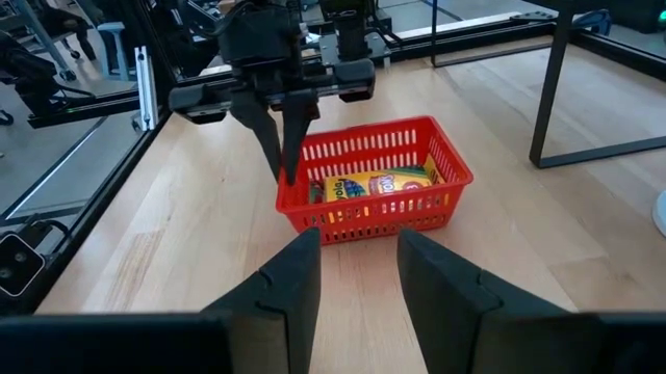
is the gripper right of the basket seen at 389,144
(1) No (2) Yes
1
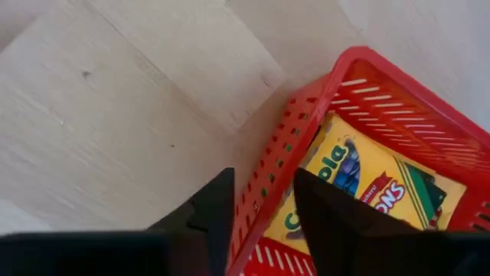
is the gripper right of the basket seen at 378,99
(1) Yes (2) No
2
